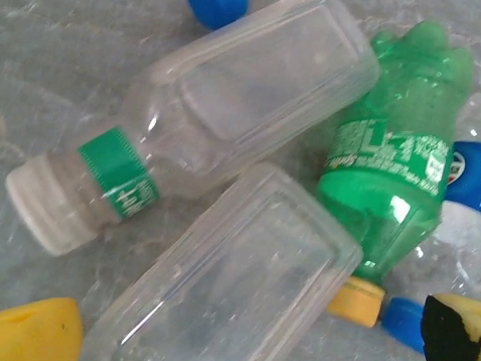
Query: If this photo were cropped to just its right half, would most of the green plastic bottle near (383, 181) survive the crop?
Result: Yes.
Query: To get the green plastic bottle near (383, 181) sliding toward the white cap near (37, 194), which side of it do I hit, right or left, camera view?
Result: Right.
